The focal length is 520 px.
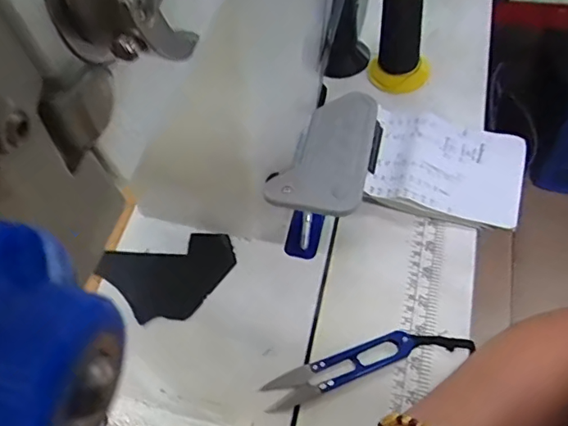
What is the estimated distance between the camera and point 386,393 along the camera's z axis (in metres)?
0.384

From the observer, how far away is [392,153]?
1.609 ft

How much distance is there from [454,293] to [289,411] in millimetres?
161

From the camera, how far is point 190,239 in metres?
0.459

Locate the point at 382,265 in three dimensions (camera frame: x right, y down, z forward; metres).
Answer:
(0.085, 0.045, 0.447)

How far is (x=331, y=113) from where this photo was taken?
0.405 meters

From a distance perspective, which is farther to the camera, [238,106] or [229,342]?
[229,342]

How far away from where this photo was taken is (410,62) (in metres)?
0.558

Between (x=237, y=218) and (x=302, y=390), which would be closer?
(x=302, y=390)

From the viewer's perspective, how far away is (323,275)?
44.6 cm

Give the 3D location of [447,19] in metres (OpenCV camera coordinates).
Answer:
(0.228, -0.270, 0.721)

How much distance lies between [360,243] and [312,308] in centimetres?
7.4

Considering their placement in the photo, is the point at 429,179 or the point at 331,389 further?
the point at 429,179

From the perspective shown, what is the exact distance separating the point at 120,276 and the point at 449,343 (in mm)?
270

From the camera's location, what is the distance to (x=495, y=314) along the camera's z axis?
1.516 meters

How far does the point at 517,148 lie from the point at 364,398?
276 mm

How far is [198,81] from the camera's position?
0.984 feet

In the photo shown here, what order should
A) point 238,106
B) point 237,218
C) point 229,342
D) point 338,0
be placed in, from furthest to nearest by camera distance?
point 237,218
point 229,342
point 338,0
point 238,106

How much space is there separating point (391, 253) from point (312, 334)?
10.1cm

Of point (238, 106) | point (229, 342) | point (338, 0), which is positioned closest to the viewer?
point (238, 106)

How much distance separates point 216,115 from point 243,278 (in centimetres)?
17.2

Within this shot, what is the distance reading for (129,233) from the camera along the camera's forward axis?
0.457m

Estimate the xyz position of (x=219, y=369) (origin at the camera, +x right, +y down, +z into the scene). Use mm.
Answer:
(-50, 122, 401)
